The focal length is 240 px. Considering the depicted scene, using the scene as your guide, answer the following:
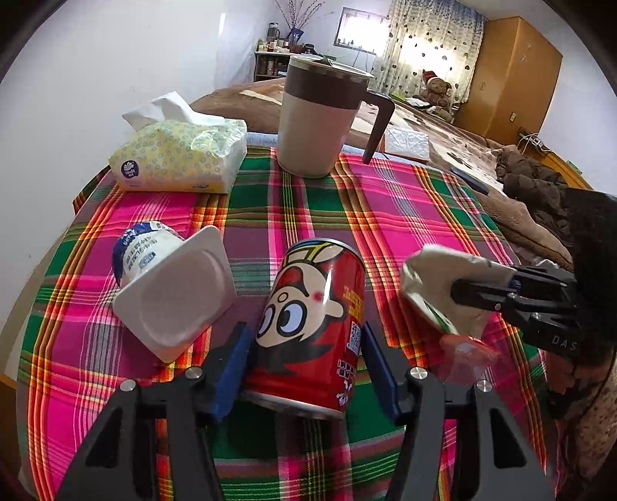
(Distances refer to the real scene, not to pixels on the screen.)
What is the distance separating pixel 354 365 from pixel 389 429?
0.058m

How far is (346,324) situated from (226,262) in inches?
2.65

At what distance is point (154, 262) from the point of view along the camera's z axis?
0.091m

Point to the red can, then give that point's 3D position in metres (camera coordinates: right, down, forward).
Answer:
(314, 324), at (0.004, 0.023, 0.096)

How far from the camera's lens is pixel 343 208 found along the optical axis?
0.755ft

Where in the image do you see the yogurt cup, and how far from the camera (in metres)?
(170, 285), 0.091 metres

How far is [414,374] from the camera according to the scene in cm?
7.3

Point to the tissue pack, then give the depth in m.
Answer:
(181, 154), 0.173 m

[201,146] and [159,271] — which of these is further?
[201,146]

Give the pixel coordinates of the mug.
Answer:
(320,120)

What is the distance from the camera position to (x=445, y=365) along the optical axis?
0.449 feet

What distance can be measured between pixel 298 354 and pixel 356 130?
2.208ft

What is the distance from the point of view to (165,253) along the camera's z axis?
0.095 metres

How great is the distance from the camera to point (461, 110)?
1665 millimetres

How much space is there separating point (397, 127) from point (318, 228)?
335 mm

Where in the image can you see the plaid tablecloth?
(405,216)

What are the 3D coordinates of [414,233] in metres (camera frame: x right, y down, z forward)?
(0.113, -0.035, 0.226)

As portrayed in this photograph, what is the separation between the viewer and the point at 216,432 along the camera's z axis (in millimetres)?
95

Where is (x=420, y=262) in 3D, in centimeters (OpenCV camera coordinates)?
(7.5, -0.3, 14.4)

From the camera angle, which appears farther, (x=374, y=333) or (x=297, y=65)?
(x=297, y=65)

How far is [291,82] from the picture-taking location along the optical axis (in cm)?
17.9

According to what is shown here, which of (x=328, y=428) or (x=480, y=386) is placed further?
(x=328, y=428)
